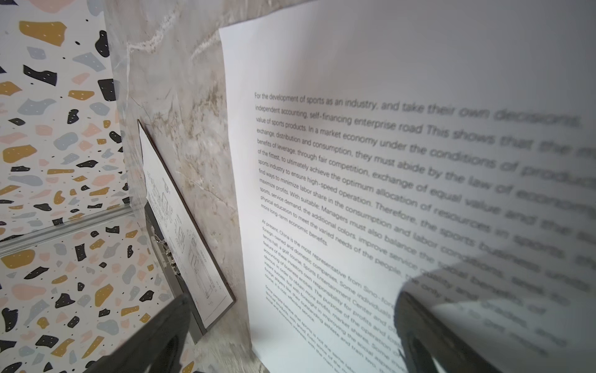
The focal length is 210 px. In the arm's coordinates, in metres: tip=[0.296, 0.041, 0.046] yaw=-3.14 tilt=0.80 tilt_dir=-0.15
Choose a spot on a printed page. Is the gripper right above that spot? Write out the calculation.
Printed page: at (209, 293)
Spot straight below the gripper: (335, 264)
Error right in the image ≈ -0.206 m
Error up in the image ≈ -0.172 m
Image right, in the arm's axes = (cos(yaw), sin(yaw)) = (cos(-3.14), sin(-3.14)) = (-1.000, -0.002)
Image up, in the arm's axes = (-sin(yaw), cos(yaw)) = (0.002, -1.000)
Move = error right × image right + error up × image up = -0.206 × (-1.000, -0.002) + (-0.172) × (0.002, -1.000) = (0.206, 0.172) m
Target = tip + move = (0.296, 0.041) + (0.206, 0.172) = (0.502, 0.213) m
Distance to move = √(0.206² + 0.172²) = 0.268 m
Lined up (within 0.02 m)? 0.268 ≥ 0.02, so no
